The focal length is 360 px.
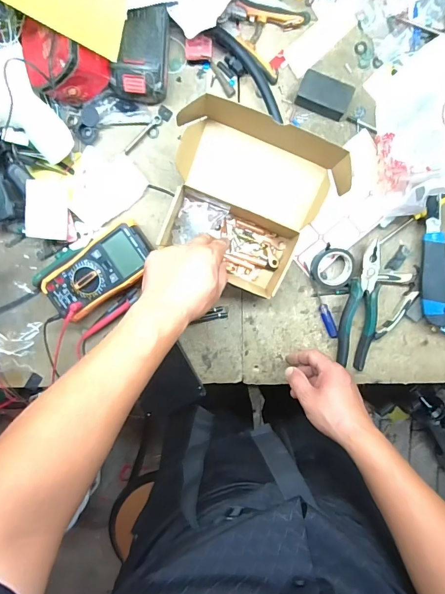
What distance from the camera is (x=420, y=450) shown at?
54.23 inches

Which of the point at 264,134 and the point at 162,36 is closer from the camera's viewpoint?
the point at 264,134

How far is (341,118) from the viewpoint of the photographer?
1.774ft

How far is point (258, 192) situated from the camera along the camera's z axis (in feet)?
1.671

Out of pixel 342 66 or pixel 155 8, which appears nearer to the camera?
pixel 155 8

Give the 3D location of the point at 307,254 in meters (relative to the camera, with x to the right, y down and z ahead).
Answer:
(0.131, -0.065, 0.563)

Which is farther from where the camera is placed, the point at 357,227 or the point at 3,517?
the point at 357,227

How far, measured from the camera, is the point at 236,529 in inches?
11.90

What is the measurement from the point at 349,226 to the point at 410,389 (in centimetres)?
89.3

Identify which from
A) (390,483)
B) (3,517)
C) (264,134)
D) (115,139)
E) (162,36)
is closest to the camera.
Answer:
(3,517)

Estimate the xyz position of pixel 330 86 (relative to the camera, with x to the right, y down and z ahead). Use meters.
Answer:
(0.150, -0.291, 0.516)

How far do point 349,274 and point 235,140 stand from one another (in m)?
0.257

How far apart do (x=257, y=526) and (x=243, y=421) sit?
2.224 feet

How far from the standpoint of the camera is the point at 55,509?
0.879 ft

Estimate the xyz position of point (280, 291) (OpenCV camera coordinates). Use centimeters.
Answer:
(9.1, -0.8, 57.8)

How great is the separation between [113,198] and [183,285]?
232mm

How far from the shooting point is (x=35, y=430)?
0.916ft

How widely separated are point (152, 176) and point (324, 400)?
0.405 m

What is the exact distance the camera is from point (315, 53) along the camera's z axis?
0.533 metres

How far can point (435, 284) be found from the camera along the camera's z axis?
0.550 metres

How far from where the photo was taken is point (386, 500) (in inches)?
14.93

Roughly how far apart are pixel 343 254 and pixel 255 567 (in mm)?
418

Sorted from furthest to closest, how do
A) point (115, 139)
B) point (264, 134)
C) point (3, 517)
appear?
point (115, 139) → point (264, 134) → point (3, 517)
